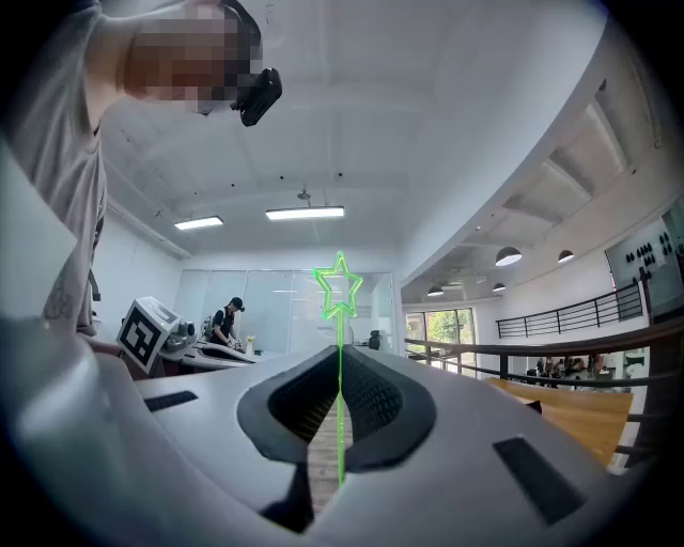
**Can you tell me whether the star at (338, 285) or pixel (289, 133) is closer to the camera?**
pixel (289, 133)

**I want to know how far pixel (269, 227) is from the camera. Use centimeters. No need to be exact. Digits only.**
352

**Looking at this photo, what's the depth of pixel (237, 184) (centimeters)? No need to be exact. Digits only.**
257

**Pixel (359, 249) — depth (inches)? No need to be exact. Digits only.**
132

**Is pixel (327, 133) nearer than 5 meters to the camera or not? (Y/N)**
Y

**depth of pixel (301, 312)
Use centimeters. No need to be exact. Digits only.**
295

